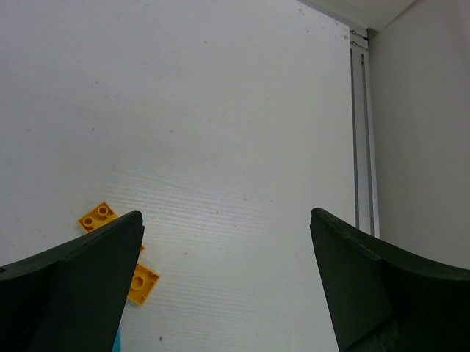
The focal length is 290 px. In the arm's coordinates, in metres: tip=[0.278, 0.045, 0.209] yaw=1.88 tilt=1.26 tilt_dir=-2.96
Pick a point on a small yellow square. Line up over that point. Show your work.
Small yellow square: at (144, 280)
Spot straight below the gripper: (169, 253)
Error right in the image ≈ -0.025 m
Error up in the image ≈ -0.029 m
Image right, in the arm's axes = (cos(yaw), sin(yaw)) = (cos(1.88), sin(1.88)) = (-0.304, 0.953)
Image up, in the arm's axes = (-sin(yaw), cos(yaw)) = (-0.953, -0.304)
Move = error right · image right + error up · image up = -0.025 · (-0.304, 0.953) + (-0.029) · (-0.953, -0.304) = (0.035, -0.015) m
Goal = tip + move = (0.278, 0.045) + (0.035, -0.015) = (0.313, 0.030) m
Length of the move = √(0.035² + (-0.015)²) = 0.038 m
Lined up already (within 0.02 m)? 0.038 ≥ 0.02, so no
